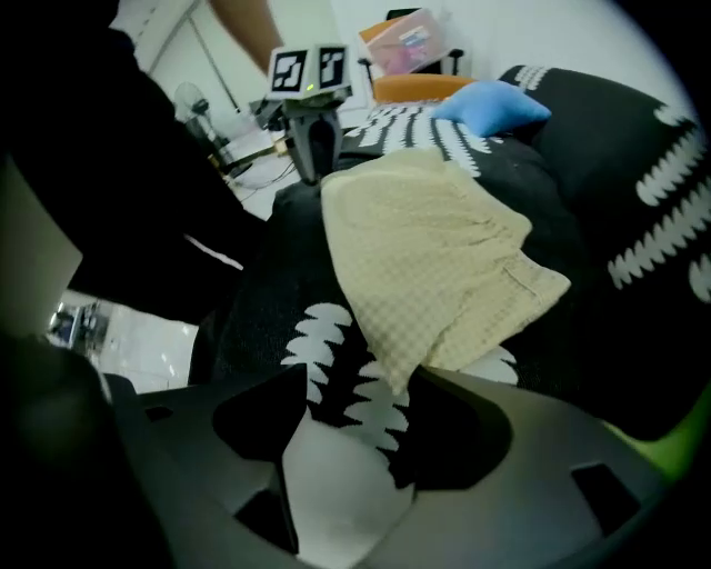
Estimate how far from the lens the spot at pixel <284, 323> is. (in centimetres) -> 14.8 centimetres
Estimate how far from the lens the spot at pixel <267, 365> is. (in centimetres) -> 13.4 centimetres
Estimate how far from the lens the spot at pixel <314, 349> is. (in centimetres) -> 12.9 centimetres
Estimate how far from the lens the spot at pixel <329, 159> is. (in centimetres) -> 24.0 centimetres
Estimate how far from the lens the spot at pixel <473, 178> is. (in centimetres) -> 21.9 centimetres
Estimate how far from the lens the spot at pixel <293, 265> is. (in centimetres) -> 18.2 centimetres
